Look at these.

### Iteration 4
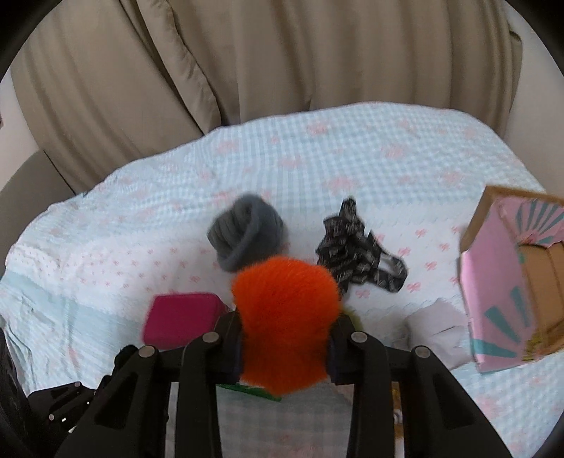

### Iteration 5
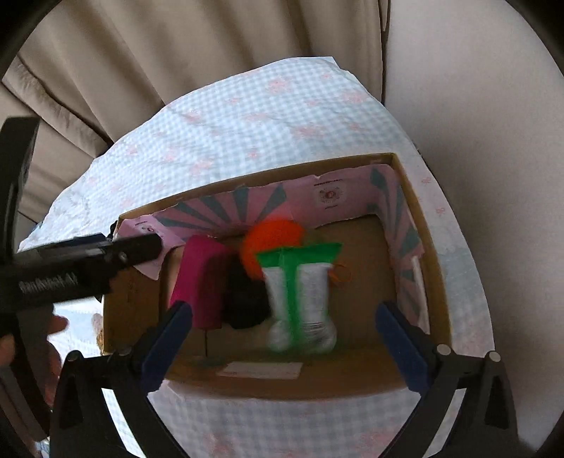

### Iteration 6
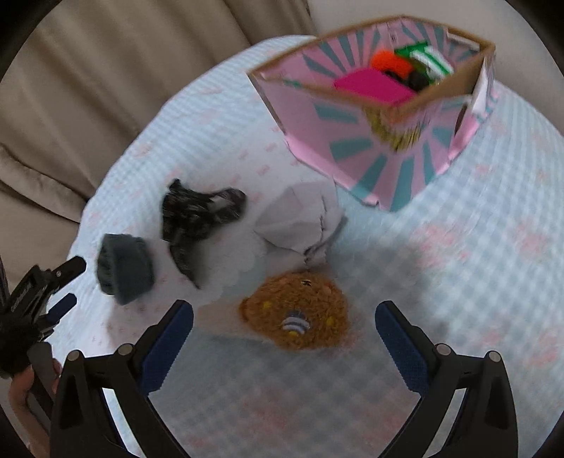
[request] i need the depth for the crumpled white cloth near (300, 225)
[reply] 6.8 in
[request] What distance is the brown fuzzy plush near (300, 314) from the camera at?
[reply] 5.0 in
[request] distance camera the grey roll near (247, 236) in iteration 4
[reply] 8.6 in
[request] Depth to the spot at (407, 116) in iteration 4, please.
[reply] 14.4 in
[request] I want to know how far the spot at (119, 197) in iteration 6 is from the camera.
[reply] 14.0 in
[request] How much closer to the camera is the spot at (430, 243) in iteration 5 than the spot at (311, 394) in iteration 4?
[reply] 1.6 in
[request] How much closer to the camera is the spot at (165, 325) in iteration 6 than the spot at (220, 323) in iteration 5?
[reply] 5.5 in
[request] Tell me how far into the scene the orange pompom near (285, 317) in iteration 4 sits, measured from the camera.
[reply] 3.3 in
